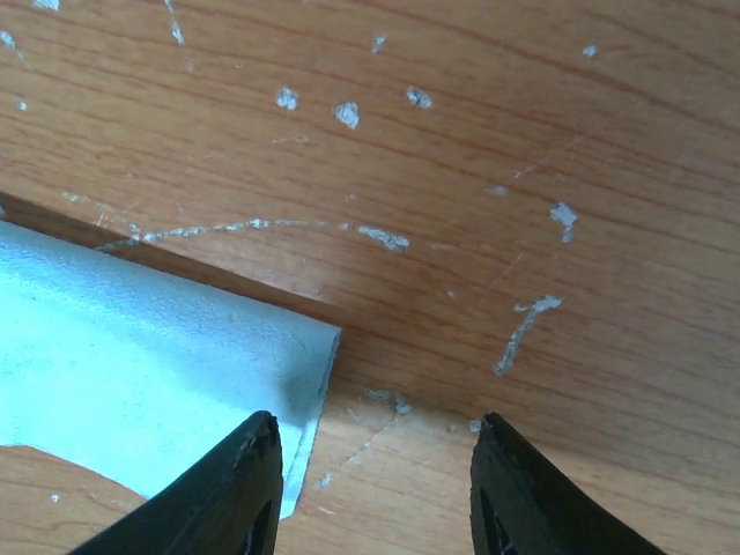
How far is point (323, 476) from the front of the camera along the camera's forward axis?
0.111 m

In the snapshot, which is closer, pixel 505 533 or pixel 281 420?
pixel 505 533

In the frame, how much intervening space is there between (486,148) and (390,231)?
24 mm

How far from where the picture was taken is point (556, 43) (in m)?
0.077

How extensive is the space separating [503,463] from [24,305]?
112 millimetres

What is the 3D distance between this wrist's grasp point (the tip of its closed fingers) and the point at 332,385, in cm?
1.5

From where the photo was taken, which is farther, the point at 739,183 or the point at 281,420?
the point at 281,420

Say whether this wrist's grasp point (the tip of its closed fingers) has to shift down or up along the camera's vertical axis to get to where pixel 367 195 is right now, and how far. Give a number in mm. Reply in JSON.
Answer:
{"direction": "up", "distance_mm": 48}

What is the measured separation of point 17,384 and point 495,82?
0.135 m

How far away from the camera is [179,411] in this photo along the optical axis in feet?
0.364

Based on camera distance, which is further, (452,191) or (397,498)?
(397,498)

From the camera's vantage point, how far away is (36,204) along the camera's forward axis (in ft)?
0.331

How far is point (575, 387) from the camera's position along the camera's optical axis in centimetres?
9.5

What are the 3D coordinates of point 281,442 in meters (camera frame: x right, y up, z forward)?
(-0.021, -0.040, 0.108)

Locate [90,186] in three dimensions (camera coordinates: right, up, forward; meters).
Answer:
(-0.061, 0.019, 0.098)

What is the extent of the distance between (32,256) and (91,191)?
2.0cm

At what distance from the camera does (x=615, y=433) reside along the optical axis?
9.7 cm

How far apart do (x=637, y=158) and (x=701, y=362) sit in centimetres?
4.3

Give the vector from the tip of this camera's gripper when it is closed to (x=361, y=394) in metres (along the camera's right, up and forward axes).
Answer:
(-0.003, 0.005, 0.007)

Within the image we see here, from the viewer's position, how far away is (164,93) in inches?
3.53

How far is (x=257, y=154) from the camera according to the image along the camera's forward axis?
91 millimetres

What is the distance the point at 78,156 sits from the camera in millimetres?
96

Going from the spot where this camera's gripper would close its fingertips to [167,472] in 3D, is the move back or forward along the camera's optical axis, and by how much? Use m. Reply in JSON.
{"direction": "forward", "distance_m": 0.022}

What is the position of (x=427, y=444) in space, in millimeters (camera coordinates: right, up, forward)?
(13, -39, 104)

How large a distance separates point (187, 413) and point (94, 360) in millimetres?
27
